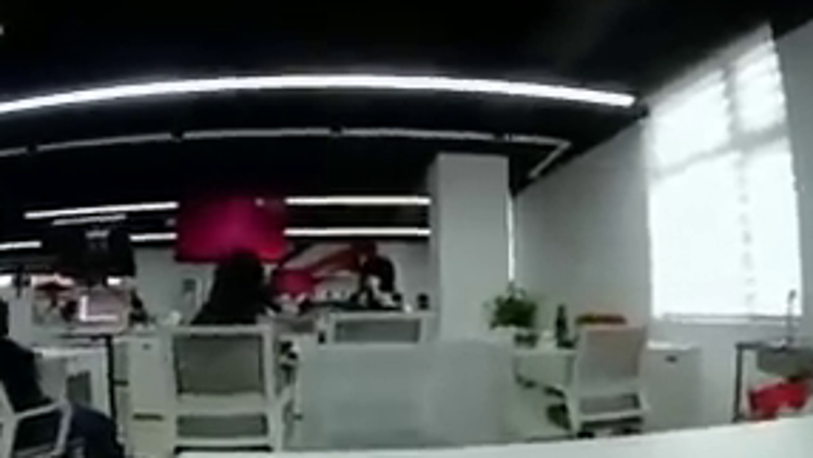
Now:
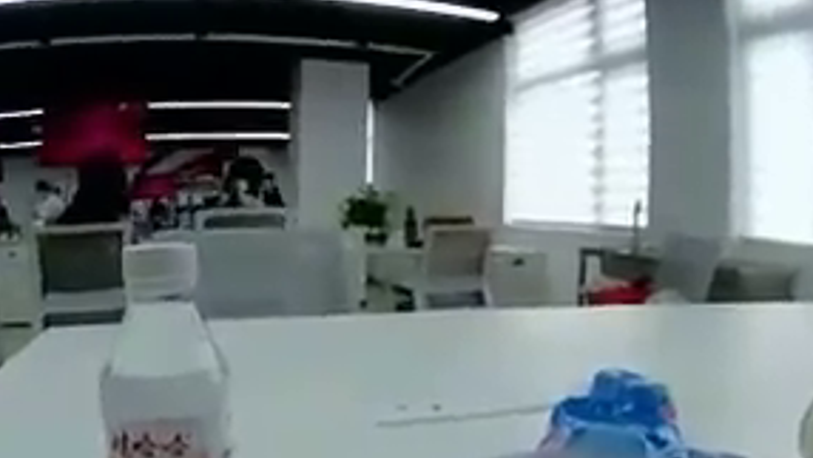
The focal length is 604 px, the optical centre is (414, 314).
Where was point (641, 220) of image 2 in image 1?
[794, 308]
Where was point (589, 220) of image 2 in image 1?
[742, 311]
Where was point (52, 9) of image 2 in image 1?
[184, 103]
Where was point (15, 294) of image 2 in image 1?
[149, 385]
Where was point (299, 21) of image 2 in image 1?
[434, 114]
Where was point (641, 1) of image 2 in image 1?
[776, 73]
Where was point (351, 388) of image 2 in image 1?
out of view
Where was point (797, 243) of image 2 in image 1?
out of view
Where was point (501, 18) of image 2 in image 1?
[636, 102]
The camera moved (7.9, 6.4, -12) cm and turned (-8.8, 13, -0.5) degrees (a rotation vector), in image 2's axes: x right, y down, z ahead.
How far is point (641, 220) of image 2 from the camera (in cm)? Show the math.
Match in image 1: (794, 308)
Lens distortion: too large to triangulate
Depth ≈ 325.9 cm
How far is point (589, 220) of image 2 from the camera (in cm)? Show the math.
Match in image 1: (742, 311)
Lens distortion: too large to triangulate
Depth ≈ 371.8 cm
